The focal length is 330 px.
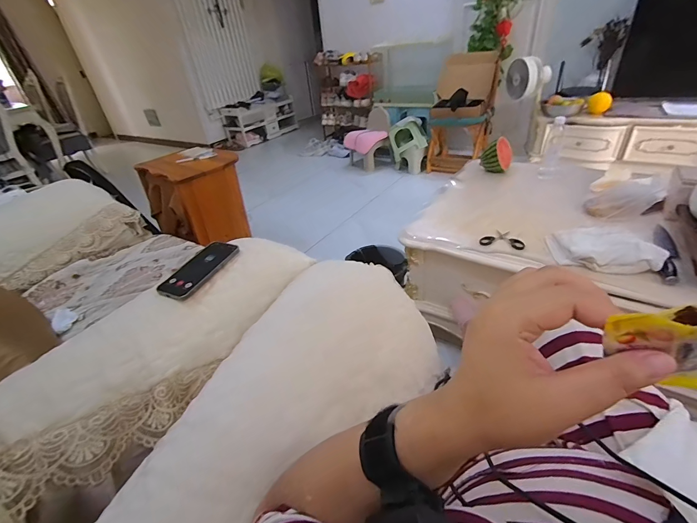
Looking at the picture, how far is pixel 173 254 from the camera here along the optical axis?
1.187m

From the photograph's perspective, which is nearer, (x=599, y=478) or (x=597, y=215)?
(x=599, y=478)

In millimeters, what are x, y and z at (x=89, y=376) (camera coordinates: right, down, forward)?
(-379, 169, 485)

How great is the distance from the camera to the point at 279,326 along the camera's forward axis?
51.9cm

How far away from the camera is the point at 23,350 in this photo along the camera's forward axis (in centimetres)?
69.9

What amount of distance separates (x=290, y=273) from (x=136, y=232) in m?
1.025

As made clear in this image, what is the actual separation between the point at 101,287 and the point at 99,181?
43.09 inches

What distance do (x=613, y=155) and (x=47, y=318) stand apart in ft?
10.179

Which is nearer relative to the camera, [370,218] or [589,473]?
[589,473]

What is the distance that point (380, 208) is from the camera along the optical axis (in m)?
2.539

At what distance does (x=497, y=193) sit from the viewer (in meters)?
1.286

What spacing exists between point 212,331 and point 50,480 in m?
0.263

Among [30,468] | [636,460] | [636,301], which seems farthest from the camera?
[636,301]

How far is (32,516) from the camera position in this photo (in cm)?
40.9

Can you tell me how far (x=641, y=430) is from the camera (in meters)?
0.411

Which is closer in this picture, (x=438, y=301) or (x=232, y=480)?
(x=232, y=480)

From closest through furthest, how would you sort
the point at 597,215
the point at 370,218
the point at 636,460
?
the point at 636,460 < the point at 597,215 < the point at 370,218

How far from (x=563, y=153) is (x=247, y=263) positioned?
260.6 centimetres

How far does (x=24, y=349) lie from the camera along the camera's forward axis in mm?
703

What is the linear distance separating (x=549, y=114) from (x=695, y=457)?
262.5 cm

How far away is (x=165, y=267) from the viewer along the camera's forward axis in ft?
3.638

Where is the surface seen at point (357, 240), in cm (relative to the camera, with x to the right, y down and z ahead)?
(6.1, -13.9, 215.5)

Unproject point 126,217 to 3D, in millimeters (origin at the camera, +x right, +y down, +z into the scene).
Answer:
(-876, -174, 1305)
